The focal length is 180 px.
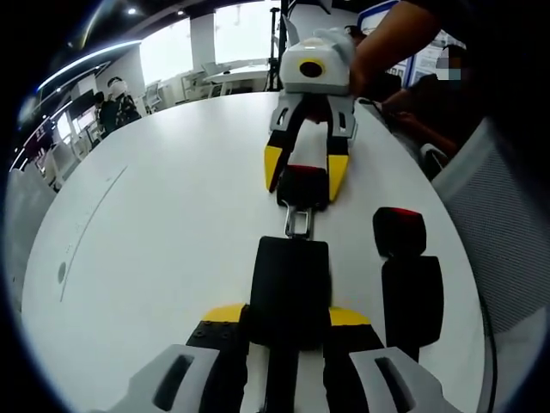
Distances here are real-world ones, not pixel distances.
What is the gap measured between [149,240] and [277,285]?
0.153 meters

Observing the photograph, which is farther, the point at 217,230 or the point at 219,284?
the point at 217,230

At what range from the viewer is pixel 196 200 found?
19.2cm

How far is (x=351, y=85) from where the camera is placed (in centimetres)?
17.1

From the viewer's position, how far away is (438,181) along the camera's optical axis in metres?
0.221

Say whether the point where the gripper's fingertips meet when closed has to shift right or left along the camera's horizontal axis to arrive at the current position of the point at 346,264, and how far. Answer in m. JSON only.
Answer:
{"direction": "right", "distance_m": 0.050}

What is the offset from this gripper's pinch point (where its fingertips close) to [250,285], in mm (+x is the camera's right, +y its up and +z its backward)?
(-30, 7, -21)

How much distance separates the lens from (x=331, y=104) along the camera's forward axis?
6.94 inches

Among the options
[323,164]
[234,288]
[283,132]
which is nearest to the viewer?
[234,288]

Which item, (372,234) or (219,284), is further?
(372,234)

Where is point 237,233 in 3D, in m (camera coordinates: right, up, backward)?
(-0.044, -0.012, -0.166)

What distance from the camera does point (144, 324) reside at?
0.105 m

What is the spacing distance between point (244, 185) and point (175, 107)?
615 mm

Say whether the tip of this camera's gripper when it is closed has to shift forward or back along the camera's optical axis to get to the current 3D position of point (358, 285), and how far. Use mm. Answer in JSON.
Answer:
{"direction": "forward", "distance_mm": 20}

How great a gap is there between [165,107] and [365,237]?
184.86 inches

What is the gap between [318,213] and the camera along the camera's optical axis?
181 mm

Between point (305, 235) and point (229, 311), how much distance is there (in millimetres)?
93

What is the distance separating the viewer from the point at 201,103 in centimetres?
48.4

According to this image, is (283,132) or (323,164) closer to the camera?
(283,132)

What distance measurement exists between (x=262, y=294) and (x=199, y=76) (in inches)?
179.79

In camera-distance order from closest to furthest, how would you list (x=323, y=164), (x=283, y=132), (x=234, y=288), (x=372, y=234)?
(x=234, y=288)
(x=372, y=234)
(x=283, y=132)
(x=323, y=164)

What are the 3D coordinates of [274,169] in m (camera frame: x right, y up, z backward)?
(-0.011, 0.054, -0.189)

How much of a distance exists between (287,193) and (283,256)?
7.6 centimetres

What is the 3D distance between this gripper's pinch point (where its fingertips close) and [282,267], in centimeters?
3.1

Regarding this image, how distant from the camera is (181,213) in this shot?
7.13 inches

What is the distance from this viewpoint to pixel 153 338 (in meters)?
0.099

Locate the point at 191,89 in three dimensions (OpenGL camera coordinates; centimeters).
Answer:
(-215.4, 303.8, -297.8)
